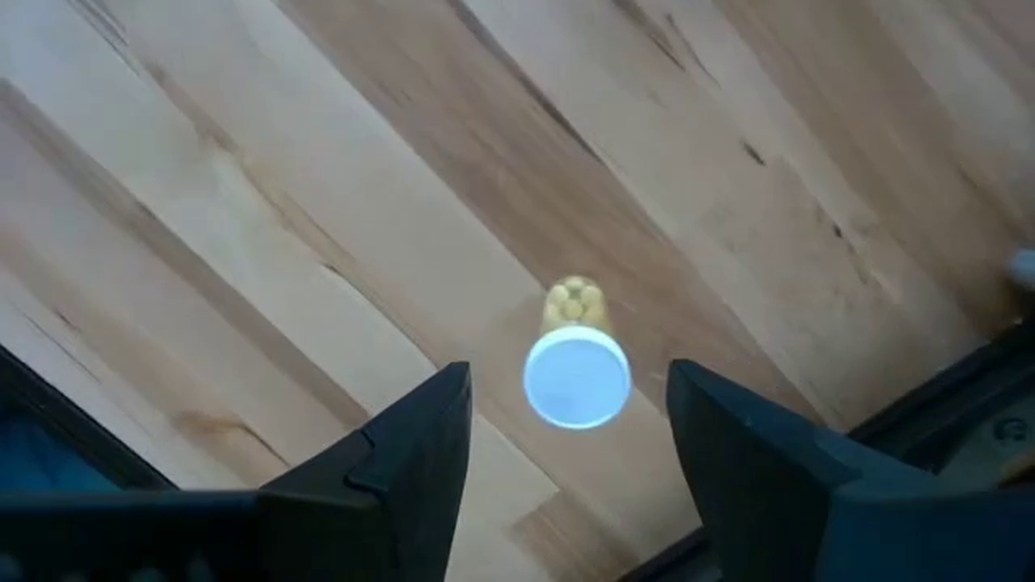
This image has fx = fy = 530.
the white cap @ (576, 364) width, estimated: 1 inch
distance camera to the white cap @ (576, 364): 5 inches
